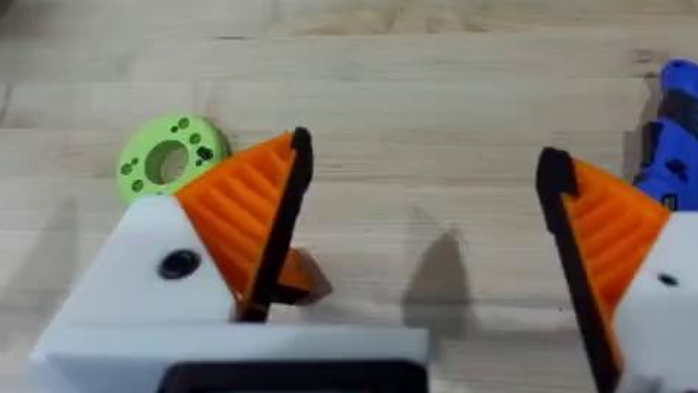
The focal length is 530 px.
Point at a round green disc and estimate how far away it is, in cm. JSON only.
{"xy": [175, 148], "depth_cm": 45.2}
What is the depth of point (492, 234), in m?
0.40
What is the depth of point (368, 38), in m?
0.47
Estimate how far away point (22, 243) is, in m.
0.45
